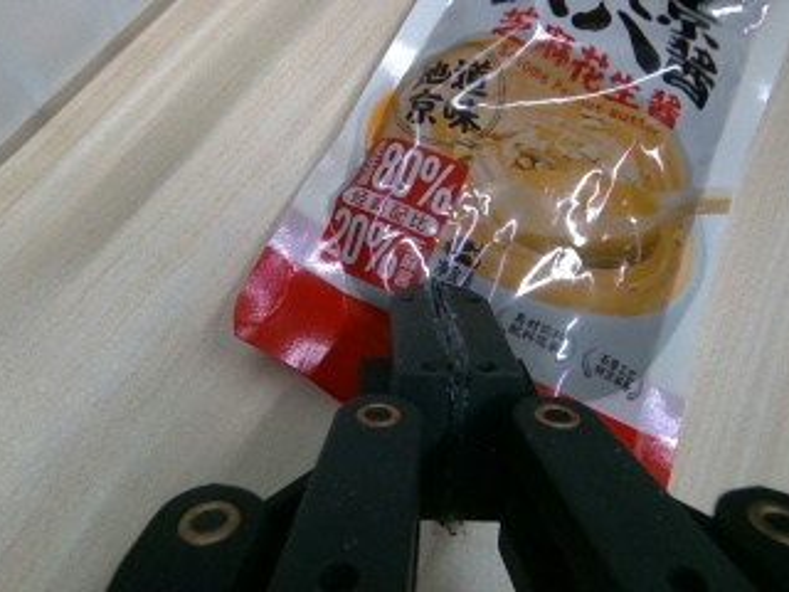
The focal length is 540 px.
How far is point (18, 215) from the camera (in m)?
0.112
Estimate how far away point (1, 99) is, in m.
0.101
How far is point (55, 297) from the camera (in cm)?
10.7
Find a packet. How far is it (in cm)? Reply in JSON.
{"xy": [516, 178], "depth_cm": 10.7}
